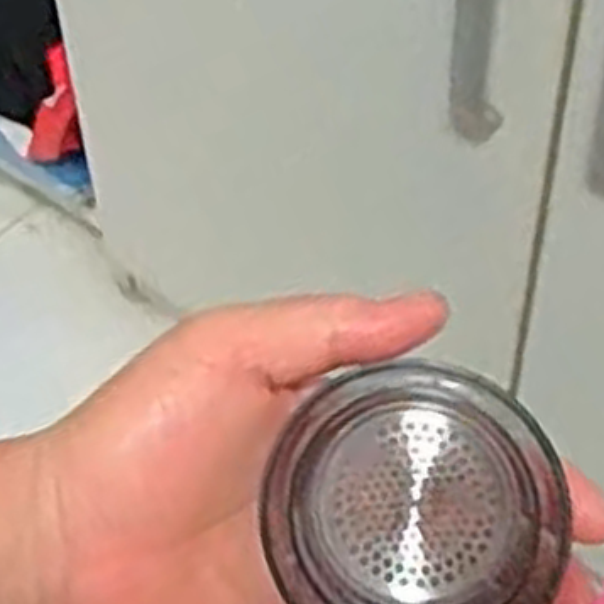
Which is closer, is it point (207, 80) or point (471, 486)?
point (471, 486)

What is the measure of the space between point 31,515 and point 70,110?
569mm

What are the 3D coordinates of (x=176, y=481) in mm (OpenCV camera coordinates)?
(-31, 44, 319)

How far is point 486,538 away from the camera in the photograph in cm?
33.5

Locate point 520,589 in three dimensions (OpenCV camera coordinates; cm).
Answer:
(5.2, 6.8, 31.6)

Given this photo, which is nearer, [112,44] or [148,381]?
[148,381]

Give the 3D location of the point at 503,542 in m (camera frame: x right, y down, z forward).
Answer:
(0.051, 0.061, 0.333)

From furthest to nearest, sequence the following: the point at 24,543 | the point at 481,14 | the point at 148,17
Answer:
the point at 148,17, the point at 481,14, the point at 24,543

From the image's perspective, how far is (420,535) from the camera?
1.102ft

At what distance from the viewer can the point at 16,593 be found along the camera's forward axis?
12.24 inches

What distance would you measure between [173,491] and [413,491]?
2.50 inches

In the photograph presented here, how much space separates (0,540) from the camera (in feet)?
1.019

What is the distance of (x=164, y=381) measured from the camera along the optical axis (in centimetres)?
31.5

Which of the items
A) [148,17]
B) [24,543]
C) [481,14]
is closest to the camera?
[24,543]

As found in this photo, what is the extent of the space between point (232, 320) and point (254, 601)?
7.4cm

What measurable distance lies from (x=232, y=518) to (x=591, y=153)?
0.290 meters

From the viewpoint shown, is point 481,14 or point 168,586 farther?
point 481,14

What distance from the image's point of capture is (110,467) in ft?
1.028

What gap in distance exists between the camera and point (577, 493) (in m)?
0.332

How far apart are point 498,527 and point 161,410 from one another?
9.2 cm

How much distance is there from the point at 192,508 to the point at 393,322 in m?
0.068

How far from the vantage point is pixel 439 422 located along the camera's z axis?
33.7 centimetres

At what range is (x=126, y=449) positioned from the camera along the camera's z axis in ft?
1.029
